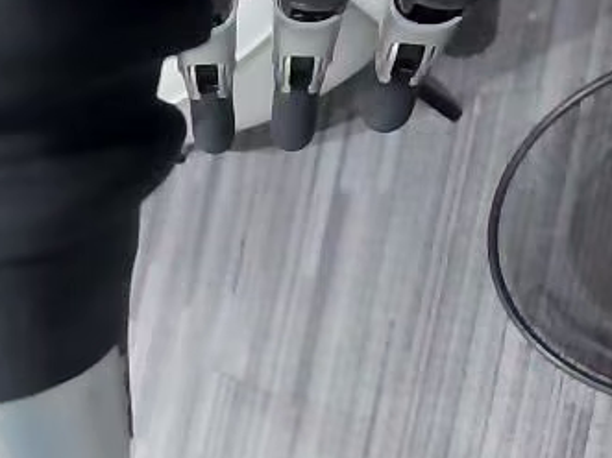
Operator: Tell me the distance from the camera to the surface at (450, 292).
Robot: ~0.712 meters.
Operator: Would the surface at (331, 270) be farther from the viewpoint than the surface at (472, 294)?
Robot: Yes.
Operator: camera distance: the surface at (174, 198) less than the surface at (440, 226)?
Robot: No.
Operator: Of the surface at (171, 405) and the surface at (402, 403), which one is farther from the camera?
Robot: The surface at (171, 405).
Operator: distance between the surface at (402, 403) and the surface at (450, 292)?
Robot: ~0.151 meters.
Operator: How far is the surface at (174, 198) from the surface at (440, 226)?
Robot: ~0.617 meters.
